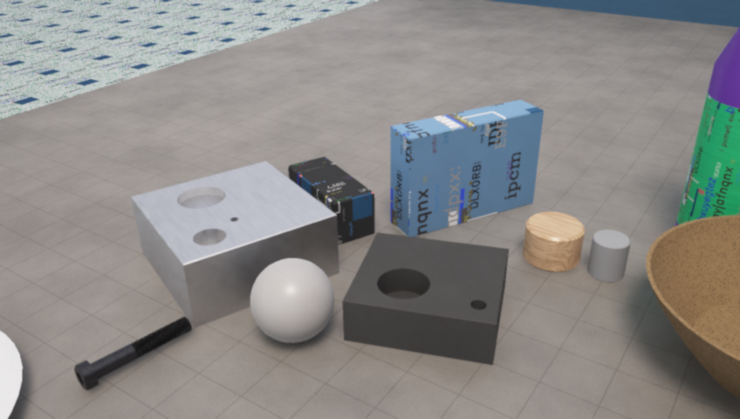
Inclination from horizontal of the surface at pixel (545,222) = 0 degrees
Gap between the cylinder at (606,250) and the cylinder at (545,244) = 0.5 centimetres
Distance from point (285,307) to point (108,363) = 8.3 centimetres
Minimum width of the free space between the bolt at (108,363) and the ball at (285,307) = 3.2 centimetres
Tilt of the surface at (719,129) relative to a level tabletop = 90 degrees
